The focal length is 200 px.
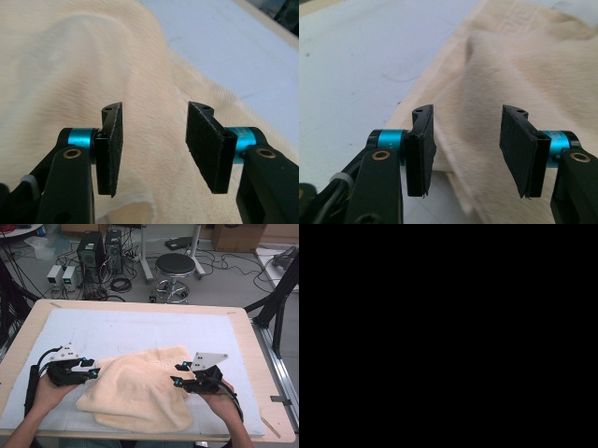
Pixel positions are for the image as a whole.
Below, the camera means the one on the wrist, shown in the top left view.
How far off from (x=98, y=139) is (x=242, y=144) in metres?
0.05

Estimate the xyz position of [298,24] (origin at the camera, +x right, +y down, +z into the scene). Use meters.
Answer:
(1.072, -0.632, 1.544)

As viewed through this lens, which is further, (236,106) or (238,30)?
(238,30)

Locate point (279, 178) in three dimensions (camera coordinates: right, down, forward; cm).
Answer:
(3.6, 1.9, 6.0)

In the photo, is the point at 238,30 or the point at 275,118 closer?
the point at 275,118

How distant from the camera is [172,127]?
22.8cm

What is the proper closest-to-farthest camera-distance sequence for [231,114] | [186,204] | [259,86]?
[186,204] < [231,114] < [259,86]

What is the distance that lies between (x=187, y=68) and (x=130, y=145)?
6.13 inches

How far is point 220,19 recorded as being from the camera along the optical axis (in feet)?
1.34

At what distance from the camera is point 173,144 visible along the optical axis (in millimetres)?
218

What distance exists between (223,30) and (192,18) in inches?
2.44

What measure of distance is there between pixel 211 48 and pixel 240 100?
11.0 centimetres

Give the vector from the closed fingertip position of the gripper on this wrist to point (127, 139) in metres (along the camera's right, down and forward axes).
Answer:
(-0.023, 0.022, 0.097)

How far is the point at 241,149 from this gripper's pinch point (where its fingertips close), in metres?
0.05

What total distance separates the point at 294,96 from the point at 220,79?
0.11 meters

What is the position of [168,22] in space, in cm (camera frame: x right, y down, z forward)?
(3.4, -16.4, 37.2)

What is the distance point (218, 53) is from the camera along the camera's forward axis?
337mm

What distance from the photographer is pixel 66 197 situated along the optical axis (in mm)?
47

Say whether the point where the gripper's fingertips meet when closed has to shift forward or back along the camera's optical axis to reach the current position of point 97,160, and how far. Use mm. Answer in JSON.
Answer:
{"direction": "back", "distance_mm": 41}

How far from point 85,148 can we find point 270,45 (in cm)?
41.2

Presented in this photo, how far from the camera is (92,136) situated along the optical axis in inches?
2.92

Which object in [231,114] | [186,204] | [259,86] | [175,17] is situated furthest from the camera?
[175,17]

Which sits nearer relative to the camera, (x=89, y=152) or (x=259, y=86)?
(x=89, y=152)

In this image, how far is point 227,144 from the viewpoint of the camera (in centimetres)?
7.5

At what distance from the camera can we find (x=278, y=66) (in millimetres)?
342

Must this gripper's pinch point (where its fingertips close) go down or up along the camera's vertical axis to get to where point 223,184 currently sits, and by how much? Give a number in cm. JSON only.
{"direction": "down", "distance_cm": 2.1}

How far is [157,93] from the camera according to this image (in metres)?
0.25
